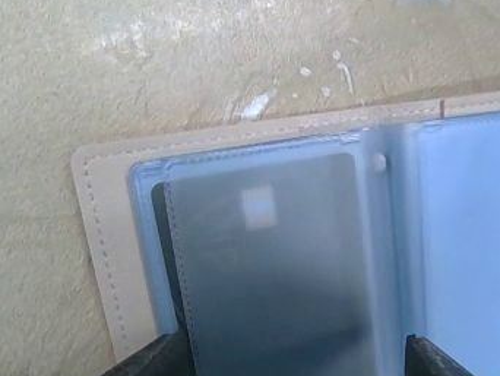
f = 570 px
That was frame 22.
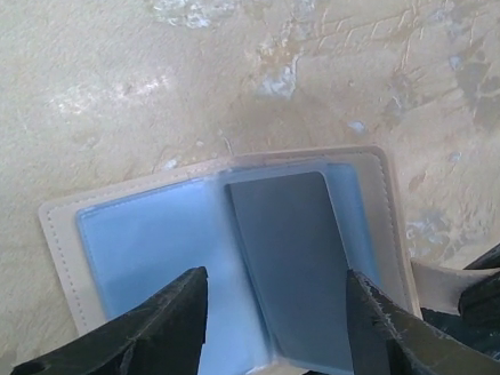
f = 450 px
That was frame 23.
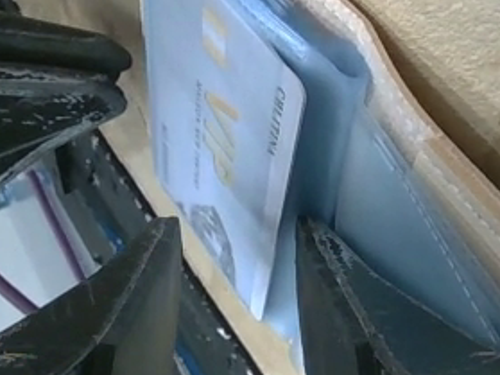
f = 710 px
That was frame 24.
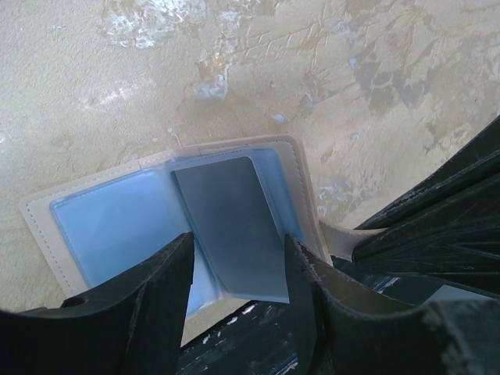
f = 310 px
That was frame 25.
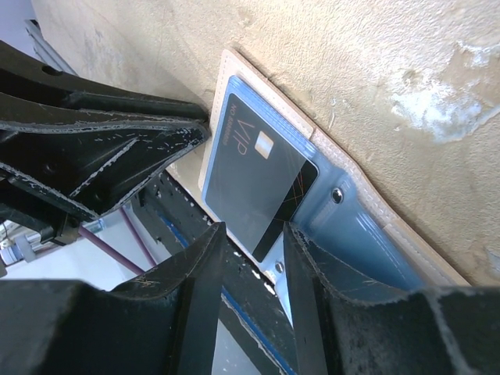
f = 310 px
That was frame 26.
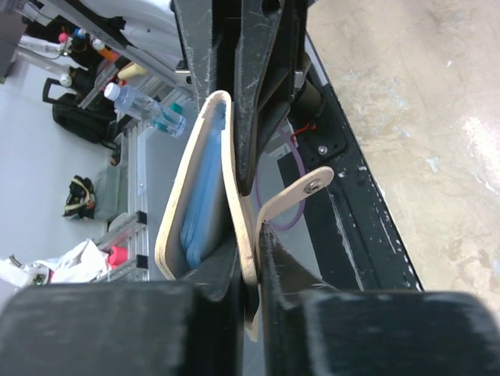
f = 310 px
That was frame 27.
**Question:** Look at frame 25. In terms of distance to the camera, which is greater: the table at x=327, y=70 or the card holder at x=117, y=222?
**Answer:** The table

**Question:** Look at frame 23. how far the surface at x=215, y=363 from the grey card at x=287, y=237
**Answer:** ~7.2 cm

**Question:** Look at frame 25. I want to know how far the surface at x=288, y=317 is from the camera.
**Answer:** ~22.8 cm

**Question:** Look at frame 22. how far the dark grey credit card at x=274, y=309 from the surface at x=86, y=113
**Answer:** ~6.9 cm

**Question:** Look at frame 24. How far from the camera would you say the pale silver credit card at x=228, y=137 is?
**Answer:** ~14.5 cm

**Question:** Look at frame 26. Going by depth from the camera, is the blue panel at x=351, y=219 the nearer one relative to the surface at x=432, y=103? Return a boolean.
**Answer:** False

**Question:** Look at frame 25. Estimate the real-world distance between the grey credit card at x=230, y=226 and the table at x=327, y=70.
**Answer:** ~13.1 cm

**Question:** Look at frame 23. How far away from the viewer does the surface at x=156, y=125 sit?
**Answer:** ~19.0 cm

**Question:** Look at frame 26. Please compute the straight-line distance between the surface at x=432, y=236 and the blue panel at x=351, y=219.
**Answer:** ~2.7 cm

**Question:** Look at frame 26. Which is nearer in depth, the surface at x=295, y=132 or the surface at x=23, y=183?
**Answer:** The surface at x=295, y=132

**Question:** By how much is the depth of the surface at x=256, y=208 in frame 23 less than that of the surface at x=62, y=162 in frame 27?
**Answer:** 230.4 cm

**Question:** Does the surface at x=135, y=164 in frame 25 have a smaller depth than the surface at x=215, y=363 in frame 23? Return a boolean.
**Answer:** True

